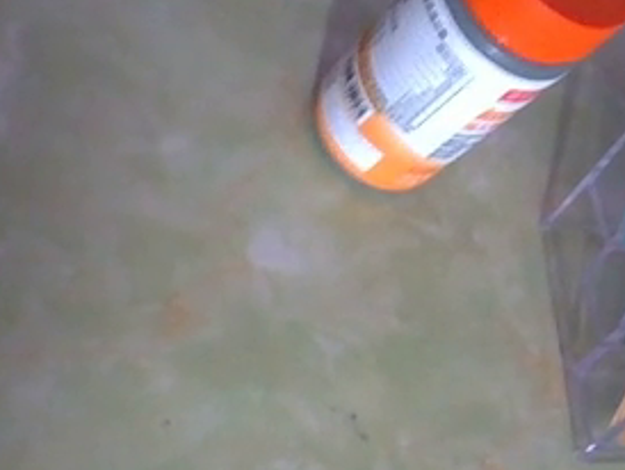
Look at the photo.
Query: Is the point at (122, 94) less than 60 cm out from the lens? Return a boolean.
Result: true
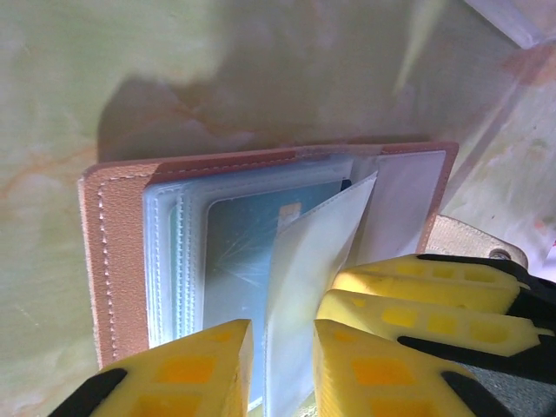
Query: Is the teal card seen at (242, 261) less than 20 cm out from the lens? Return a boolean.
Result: true
